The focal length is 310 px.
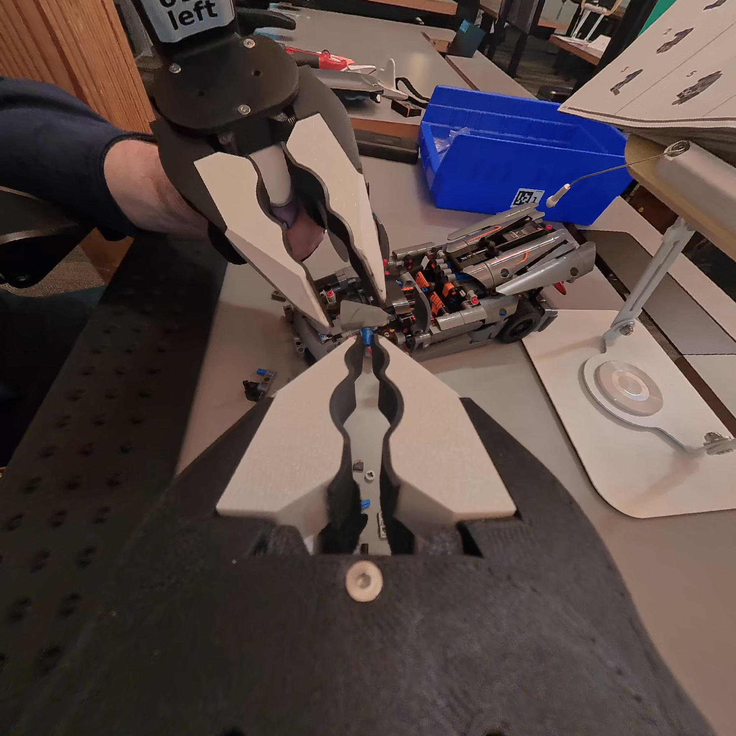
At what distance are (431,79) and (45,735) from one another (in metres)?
1.145

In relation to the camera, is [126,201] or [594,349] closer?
[126,201]

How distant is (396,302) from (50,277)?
4.856 feet

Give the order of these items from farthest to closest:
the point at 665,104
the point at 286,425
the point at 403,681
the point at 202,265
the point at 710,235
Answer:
the point at 202,265 → the point at 665,104 → the point at 710,235 → the point at 286,425 → the point at 403,681

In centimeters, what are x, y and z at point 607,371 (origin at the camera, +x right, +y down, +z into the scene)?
(24.3, 0.4, 31.3)

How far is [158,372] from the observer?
0.811 feet

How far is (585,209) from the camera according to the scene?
0.485 metres

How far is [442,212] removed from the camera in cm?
48.1

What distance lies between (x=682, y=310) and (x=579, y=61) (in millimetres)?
2966

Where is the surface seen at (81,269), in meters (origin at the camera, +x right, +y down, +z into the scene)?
(-1.113, -0.381, 1.198)

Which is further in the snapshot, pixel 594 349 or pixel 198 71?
pixel 594 349

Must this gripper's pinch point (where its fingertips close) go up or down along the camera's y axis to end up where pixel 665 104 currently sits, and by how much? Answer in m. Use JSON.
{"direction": "up", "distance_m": 0.186}

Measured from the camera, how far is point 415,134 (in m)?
0.606

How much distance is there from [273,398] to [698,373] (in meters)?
0.468

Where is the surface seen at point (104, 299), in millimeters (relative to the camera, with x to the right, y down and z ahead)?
(-242, -62, 283)

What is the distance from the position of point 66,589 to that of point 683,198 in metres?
0.454

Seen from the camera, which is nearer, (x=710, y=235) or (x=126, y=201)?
(x=710, y=235)

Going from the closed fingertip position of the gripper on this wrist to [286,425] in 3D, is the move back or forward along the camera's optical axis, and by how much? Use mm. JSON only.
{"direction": "back", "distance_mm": 68}

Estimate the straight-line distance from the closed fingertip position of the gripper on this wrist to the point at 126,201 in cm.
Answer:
25.0

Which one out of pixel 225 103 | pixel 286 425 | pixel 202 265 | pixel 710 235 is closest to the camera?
pixel 286 425

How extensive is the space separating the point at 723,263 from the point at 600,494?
2071 mm

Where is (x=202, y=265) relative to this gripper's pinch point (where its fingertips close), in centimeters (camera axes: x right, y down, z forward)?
(-17.5, -9.3, 17.4)

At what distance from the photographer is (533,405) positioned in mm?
295

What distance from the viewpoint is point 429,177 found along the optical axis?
47.2cm

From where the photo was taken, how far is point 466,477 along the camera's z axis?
0.231 feet

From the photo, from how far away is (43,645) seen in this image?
153mm

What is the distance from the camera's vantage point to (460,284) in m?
0.299
